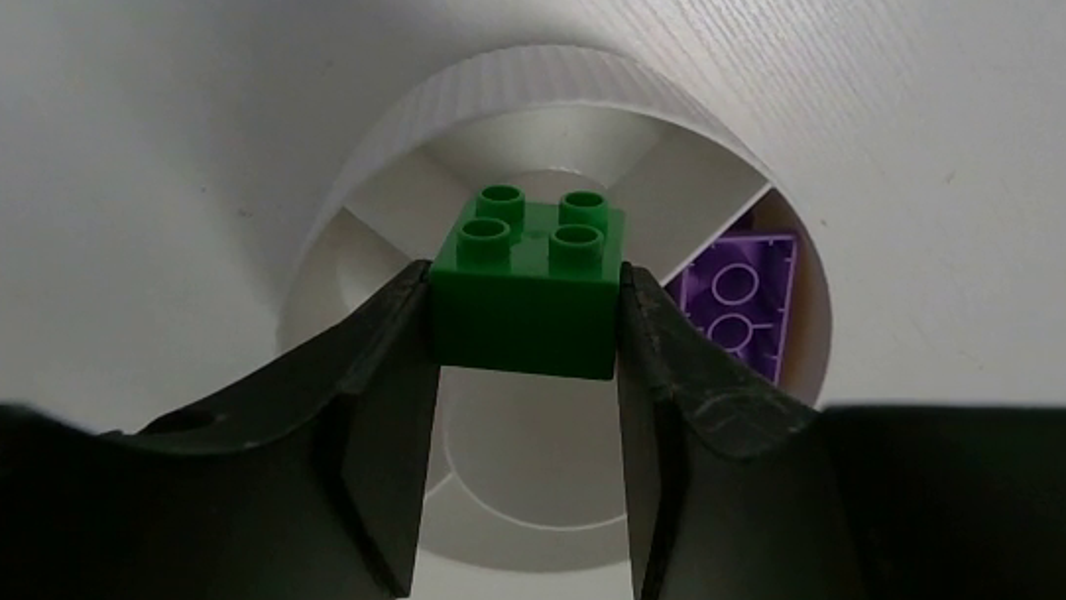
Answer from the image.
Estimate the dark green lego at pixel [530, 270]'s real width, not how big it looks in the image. Approx. 0.032 meters.
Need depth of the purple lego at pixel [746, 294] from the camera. Approx. 0.216 meters.
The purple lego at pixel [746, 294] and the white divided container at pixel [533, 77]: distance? Approx. 0.084 meters.
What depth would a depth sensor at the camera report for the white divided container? Approx. 0.202 meters.
